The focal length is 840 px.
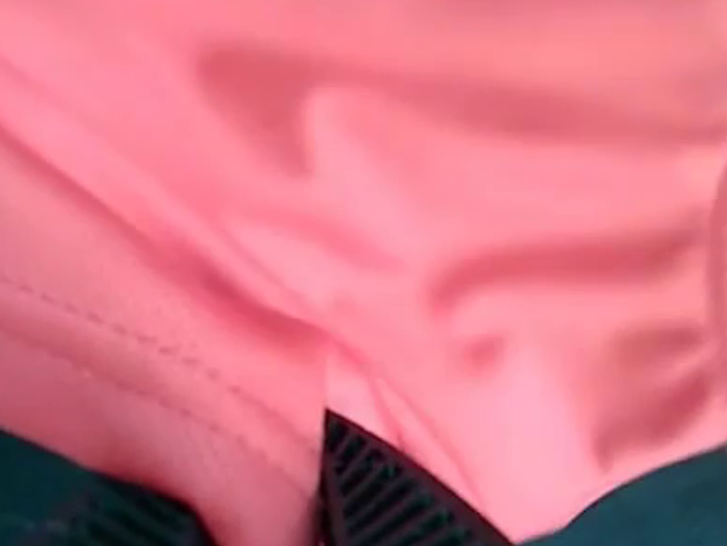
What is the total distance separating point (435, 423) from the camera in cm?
17.0

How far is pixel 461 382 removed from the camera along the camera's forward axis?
16.9 centimetres

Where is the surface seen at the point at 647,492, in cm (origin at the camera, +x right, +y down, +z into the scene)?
(6.3, 4.9, 18.7)

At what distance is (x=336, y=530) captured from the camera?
101mm

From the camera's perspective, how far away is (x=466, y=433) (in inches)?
6.77

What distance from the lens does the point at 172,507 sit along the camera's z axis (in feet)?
0.35

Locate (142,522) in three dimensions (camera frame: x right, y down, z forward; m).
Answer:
(-0.027, 0.030, 0.100)

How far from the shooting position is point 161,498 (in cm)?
10.8

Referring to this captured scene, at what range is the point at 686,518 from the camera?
0.20 metres

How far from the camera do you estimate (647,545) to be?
19.7cm

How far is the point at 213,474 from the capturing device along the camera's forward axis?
112mm
